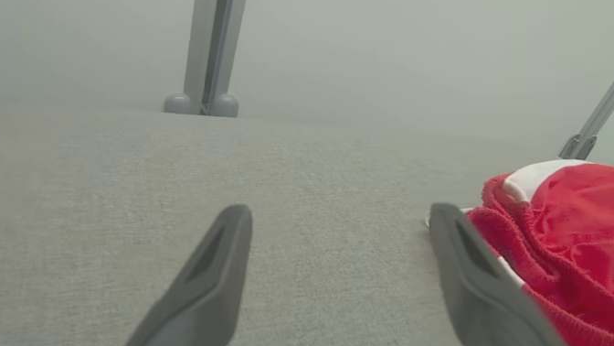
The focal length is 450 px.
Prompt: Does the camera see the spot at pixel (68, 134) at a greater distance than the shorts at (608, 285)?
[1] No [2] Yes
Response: 2

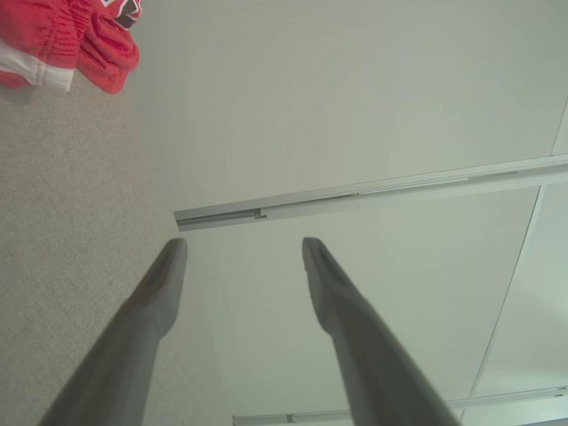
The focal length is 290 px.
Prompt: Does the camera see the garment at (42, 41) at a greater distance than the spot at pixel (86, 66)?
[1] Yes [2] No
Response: 2

